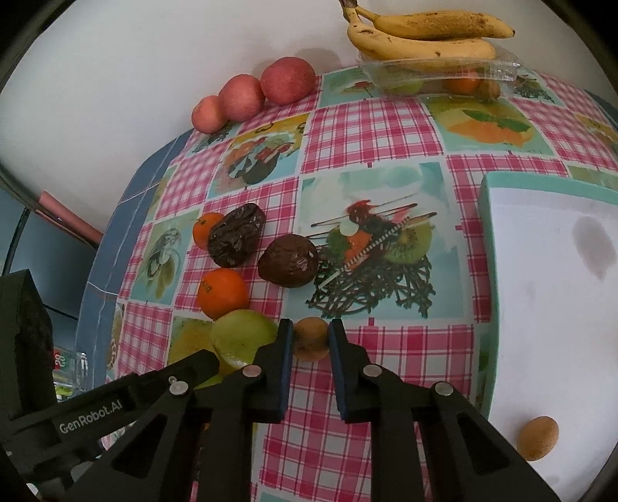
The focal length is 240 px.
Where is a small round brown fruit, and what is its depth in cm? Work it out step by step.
Location: (309, 330)
Edges: (311, 317), (311, 362)
Size in the image = 362 - 317 = 45 px
Actual size ~ 2.5 cm
Distance = focal length * actual size / size in the image = 240 * 2.5 / 45 = 13.3 cm
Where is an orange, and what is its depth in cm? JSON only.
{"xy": [222, 292], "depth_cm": 15.1}
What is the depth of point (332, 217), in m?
0.17
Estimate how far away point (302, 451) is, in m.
0.11
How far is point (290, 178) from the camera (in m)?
0.20
